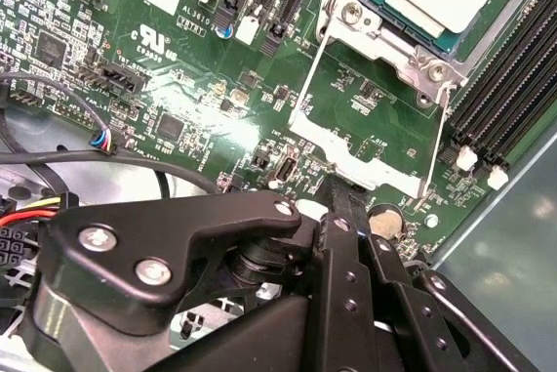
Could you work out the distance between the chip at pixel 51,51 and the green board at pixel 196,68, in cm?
6.4 centimeters
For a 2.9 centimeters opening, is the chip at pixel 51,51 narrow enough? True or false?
true
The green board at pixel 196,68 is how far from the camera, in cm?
17.5 centimeters
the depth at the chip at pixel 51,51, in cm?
16.9 centimeters
